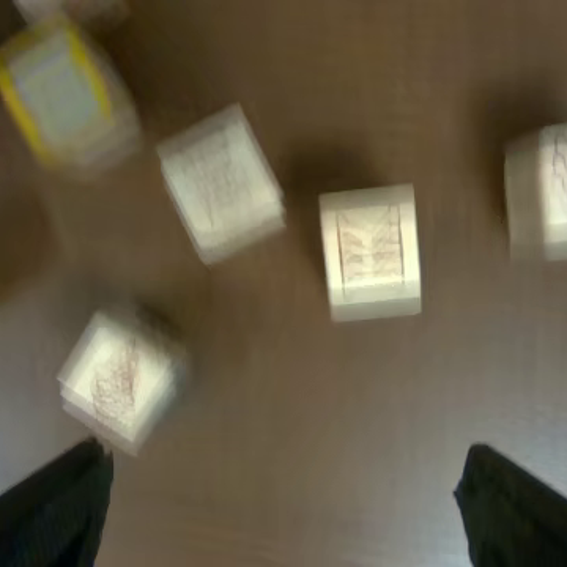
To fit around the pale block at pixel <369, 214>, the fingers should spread three centimetres.
